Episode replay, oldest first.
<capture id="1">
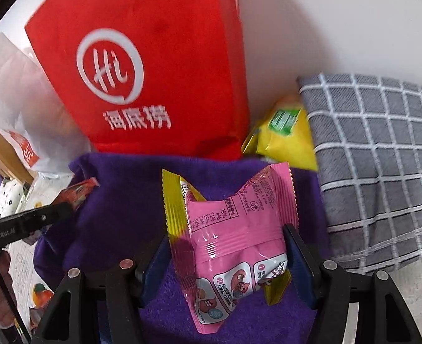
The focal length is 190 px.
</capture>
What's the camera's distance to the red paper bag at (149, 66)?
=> 139 millimeters
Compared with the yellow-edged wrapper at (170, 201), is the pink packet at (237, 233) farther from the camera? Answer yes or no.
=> no
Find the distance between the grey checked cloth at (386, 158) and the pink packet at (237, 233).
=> 200 millimeters
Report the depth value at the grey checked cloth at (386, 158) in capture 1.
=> 146 millimeters
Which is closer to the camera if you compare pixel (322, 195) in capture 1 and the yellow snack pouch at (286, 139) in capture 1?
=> pixel (322, 195) in capture 1
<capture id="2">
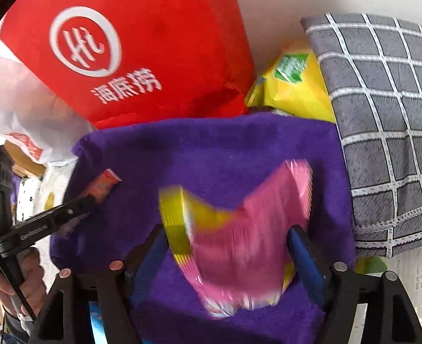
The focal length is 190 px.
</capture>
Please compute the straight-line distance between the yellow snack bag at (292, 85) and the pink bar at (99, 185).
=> 253 millimeters
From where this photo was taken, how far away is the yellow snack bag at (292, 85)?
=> 151 millimeters
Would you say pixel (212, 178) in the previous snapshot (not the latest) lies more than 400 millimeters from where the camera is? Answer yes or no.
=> no
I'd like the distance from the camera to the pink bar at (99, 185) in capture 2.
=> 226 millimeters
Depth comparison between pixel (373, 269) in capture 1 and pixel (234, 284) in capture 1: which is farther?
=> pixel (373, 269) in capture 1
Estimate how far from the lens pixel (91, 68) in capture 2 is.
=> 139 millimeters
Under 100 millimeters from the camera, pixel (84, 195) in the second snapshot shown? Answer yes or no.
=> no
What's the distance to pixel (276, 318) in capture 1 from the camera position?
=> 122 millimeters
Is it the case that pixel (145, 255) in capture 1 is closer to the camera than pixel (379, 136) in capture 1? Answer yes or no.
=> yes
